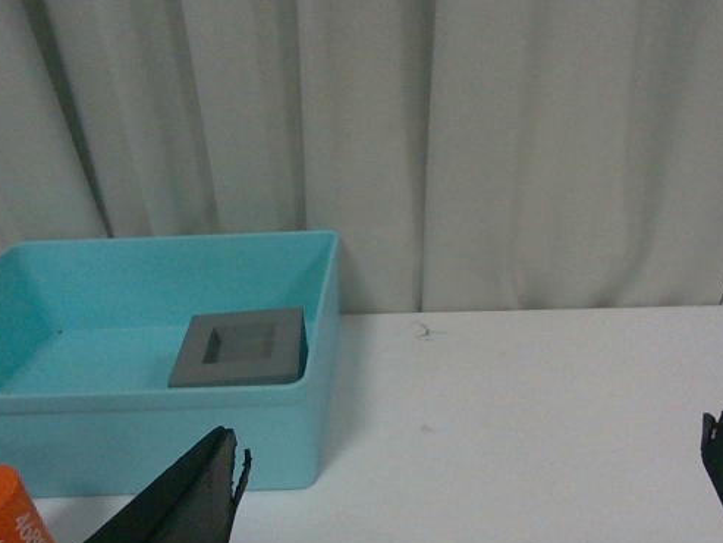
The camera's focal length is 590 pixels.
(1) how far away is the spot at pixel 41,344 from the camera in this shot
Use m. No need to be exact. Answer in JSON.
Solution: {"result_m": 0.61}
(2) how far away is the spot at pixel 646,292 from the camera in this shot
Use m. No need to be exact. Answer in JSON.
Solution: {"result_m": 0.60}
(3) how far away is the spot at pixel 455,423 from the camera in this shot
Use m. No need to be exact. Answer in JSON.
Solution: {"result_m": 0.47}
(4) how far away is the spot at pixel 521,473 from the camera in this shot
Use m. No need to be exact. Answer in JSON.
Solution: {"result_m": 0.42}
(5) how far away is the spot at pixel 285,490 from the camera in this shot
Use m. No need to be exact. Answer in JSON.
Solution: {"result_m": 0.42}
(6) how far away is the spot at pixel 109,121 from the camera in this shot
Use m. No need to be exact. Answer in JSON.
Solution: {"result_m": 0.55}
